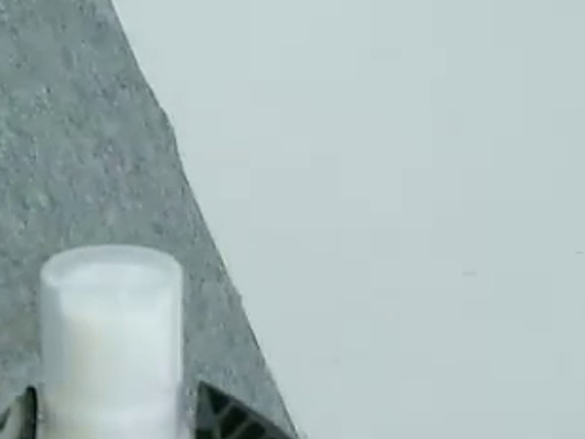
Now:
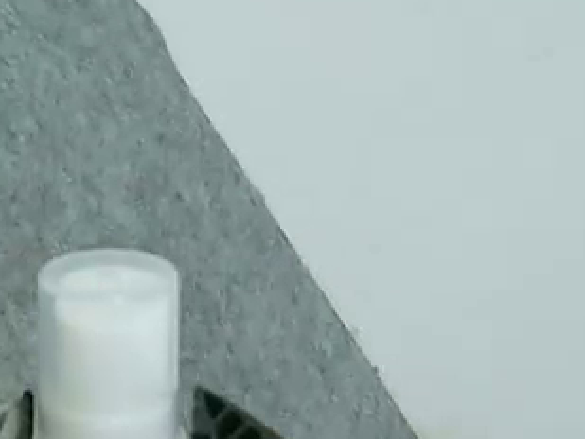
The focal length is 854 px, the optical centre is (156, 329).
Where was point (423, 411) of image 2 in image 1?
out of view
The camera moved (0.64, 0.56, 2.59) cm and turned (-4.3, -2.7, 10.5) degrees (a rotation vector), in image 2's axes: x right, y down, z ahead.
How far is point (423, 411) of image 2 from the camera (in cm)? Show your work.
In image 1: out of view, so can't triangulate
Estimated depth ≈ 52.6 cm
